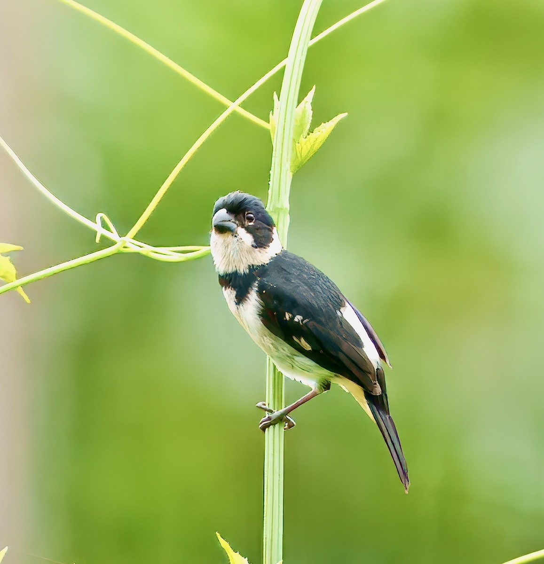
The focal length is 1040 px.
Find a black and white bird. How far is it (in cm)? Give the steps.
Position in the image: (298, 316)
Endpoints: (215, 205), (409, 482)
Size in the image = √((409 - 215)² + (482 - 205)²) = 338 px
Physical size ≈ 10.3 cm
Depth = focal length · physical size / size in the image = 1040 · 10.3 / 338 = 31.7 cm
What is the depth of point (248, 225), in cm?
32.0
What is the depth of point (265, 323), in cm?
31.8
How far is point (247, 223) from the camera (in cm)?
32.0
